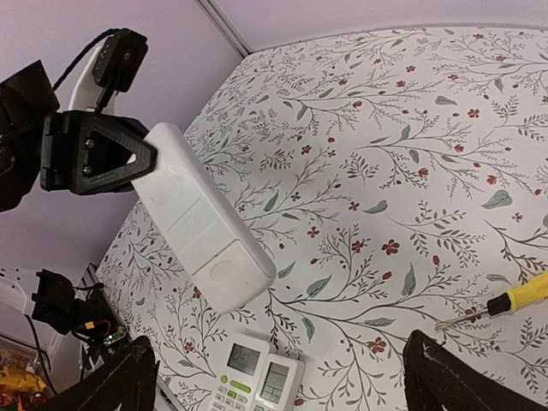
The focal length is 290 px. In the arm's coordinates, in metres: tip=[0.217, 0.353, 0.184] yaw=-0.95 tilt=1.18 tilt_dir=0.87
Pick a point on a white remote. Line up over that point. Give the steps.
White remote: pixel (217, 250)
Going straight down, the gripper lands at: (384, 370)
Error right in the image ≈ -0.056 m
Error up in the image ≈ 0.070 m
Image right, in the arm's axes = (cos(yaw), sin(yaw)) = (cos(-0.95), sin(-0.95)) = (0.582, -0.813)
Image up, in the arm's axes = (-sin(yaw), cos(yaw)) = (0.813, 0.582)
Move = error right × image right + error up × image up = -0.056 × (0.582, -0.813) + 0.070 × (0.813, 0.582) = (0.024, 0.086) m
Goal = tip + move = (0.217, 0.353) + (0.024, 0.086) = (0.241, 0.439) m
Distance to move = √(0.024² + 0.086²) = 0.089 m
Lined up before moving (within 0.02 m)? 0.089 ≥ 0.02, so no
